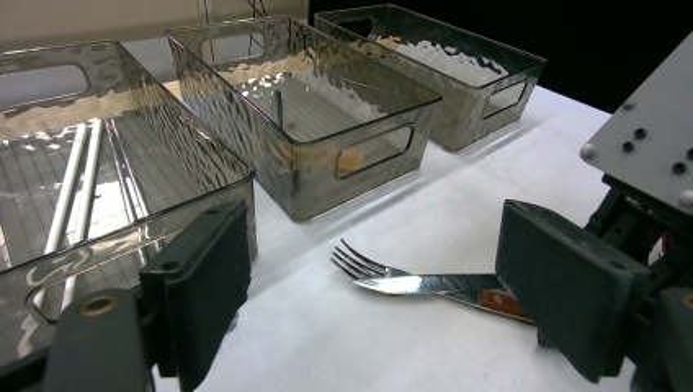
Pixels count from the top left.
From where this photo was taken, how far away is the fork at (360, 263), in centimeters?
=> I'd say 26.0 cm.
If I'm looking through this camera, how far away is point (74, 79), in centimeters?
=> Roughly 35.4 cm from the viewpoint.
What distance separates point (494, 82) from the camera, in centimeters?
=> It's roughly 34.7 cm from the lens.
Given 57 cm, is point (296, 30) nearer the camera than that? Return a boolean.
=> True
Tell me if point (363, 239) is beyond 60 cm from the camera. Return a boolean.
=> False
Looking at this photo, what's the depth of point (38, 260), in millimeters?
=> 148 mm, roughly.
